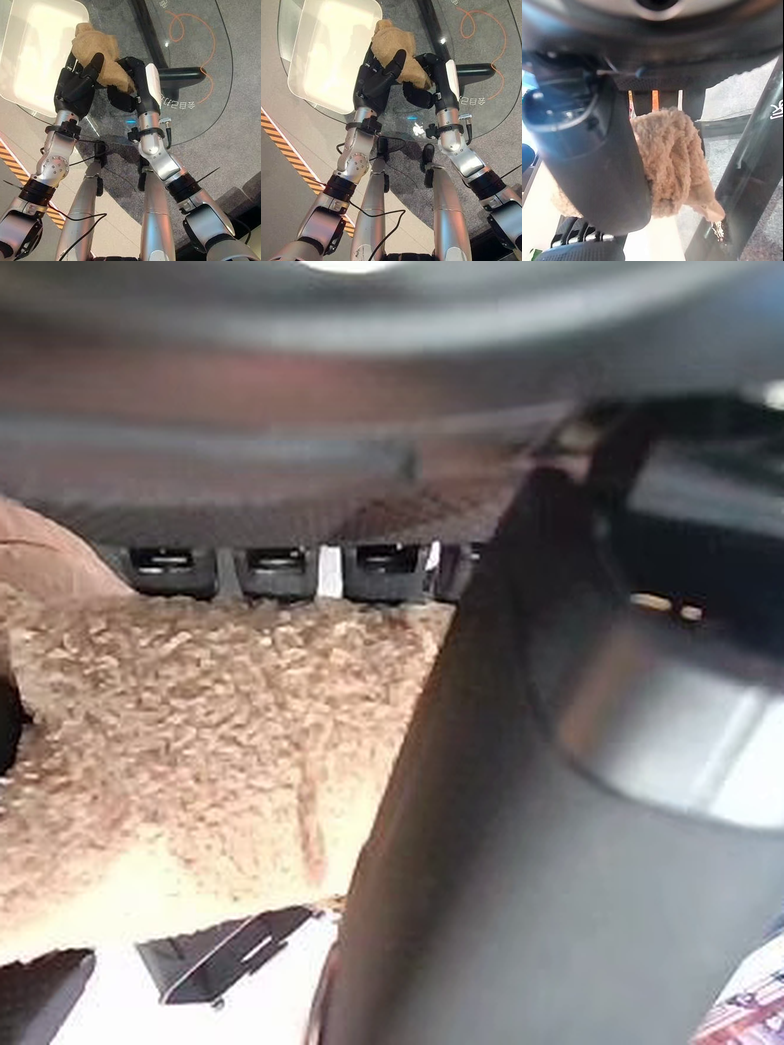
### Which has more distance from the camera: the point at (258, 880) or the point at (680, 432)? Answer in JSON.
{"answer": "point at (258, 880)"}

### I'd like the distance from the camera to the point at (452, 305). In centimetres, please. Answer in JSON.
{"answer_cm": 5.2}

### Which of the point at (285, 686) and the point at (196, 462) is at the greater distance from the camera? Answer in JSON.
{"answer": "point at (285, 686)"}

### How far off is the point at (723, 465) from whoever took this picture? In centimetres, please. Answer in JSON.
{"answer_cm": 5.6}

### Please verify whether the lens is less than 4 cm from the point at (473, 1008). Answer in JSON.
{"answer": false}

